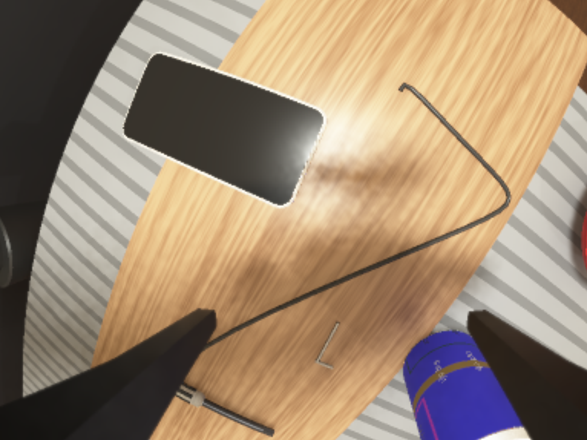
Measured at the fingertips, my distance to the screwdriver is 8 in.
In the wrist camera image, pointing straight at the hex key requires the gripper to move down.
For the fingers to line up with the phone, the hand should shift 3 in to the left.
